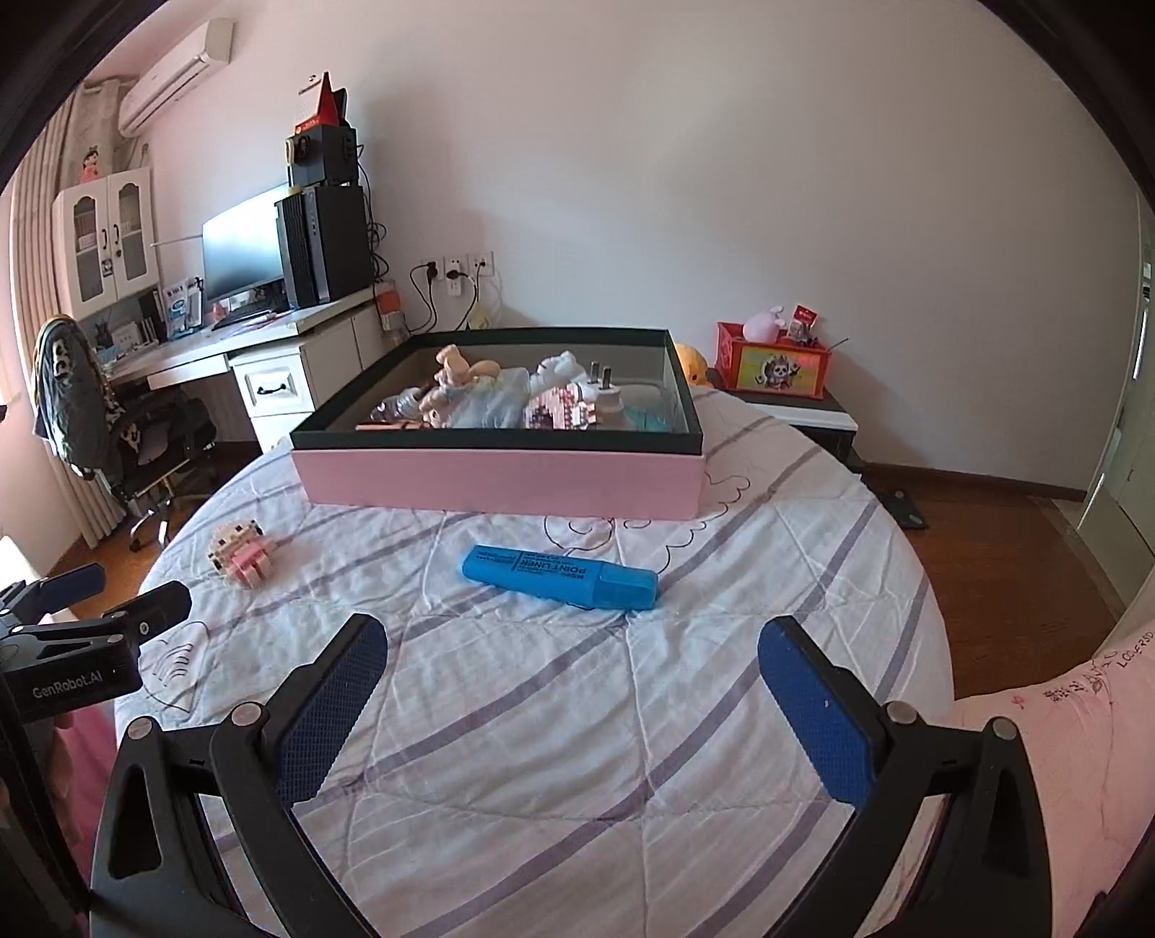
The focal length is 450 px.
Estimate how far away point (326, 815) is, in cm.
12.0
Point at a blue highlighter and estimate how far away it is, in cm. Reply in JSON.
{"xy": [560, 578], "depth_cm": 21.7}
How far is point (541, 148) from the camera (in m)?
1.058
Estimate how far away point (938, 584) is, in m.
1.055
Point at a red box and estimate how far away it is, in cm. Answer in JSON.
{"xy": [772, 361], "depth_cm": 115.9}
